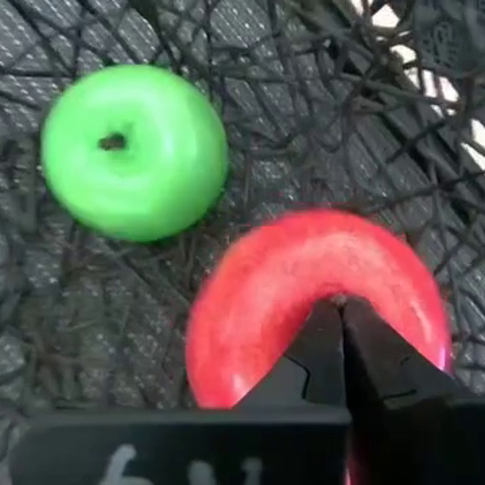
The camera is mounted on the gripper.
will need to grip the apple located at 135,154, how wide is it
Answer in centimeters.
7.6 centimeters
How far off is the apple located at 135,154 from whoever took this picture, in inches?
7.0 inches
